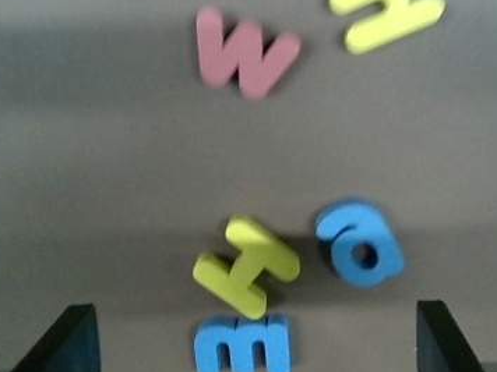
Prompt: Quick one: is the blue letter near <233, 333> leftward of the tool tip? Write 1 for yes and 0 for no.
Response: 1

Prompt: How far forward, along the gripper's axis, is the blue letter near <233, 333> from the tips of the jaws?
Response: Something like 0.040 metres.

